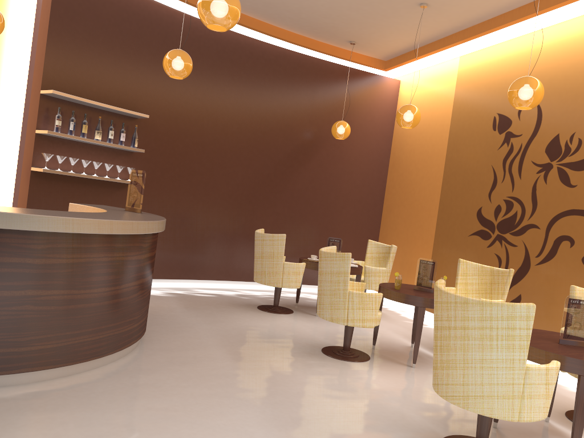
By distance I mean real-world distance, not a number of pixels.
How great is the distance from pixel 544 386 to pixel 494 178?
4.16m

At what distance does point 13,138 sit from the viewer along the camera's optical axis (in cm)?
625

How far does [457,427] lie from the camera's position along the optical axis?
349cm

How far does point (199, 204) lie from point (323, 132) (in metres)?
2.42

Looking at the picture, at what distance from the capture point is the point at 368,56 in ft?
27.5

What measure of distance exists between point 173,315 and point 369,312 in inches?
88.5

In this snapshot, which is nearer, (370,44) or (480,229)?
(480,229)

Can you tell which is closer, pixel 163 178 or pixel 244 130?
pixel 163 178

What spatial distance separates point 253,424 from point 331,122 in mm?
6064

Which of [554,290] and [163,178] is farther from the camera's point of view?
[163,178]

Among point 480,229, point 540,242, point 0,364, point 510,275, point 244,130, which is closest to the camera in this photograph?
point 0,364

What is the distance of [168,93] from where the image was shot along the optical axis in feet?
22.7

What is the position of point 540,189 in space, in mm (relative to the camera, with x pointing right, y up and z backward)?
(2861, 345, -5826)

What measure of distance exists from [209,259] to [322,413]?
175 inches

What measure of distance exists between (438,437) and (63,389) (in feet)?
8.02

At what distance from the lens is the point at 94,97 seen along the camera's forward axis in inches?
244

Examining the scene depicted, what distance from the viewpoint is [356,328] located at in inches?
241

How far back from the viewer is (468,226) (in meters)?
6.85

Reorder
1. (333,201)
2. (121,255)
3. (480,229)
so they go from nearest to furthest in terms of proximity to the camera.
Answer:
(121,255) < (480,229) < (333,201)

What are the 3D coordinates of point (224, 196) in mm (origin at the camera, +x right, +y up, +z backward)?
(-1016, 339, -7601)

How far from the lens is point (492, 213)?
6.47m

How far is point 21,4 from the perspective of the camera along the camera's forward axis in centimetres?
612

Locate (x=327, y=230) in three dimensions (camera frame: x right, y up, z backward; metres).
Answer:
(0.59, -0.20, -8.50)
